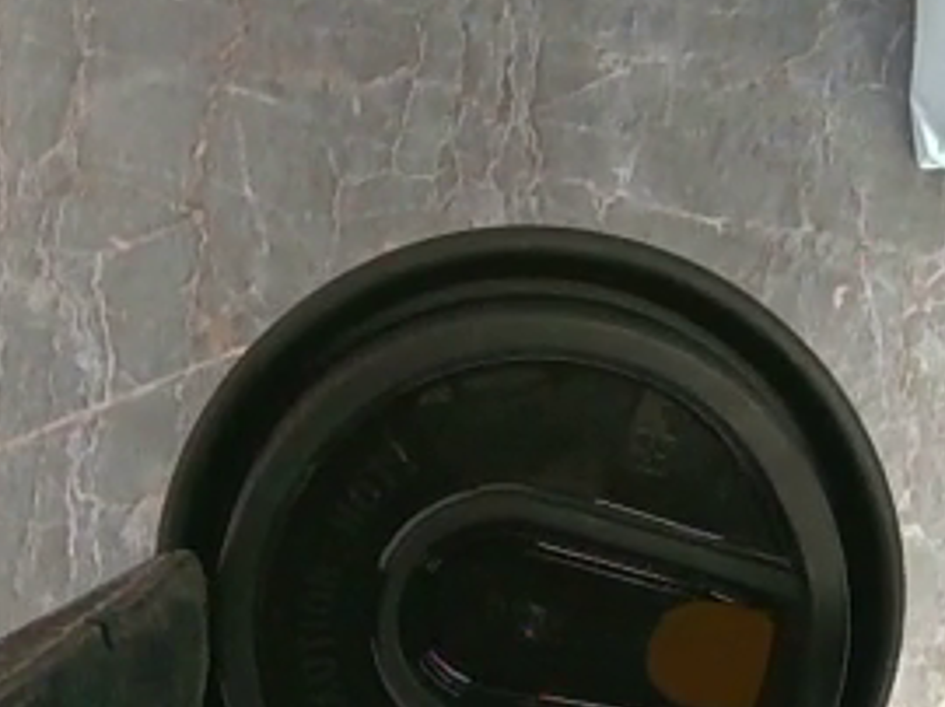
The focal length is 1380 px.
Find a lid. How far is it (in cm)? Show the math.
Location: (530, 519)
Opposite edges: (214, 644), (893, 526)
Size in the image = sqrt((893 - 214)^2 + (644 - 526)^2) = 689 px
True size ≈ 7.8 cm
Distance = focal length * true size / size in the image = 1380 * 7.8 / 689 = 15.6 cm
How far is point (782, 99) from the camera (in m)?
0.269
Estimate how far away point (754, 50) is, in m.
0.268
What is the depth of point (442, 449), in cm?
15.0
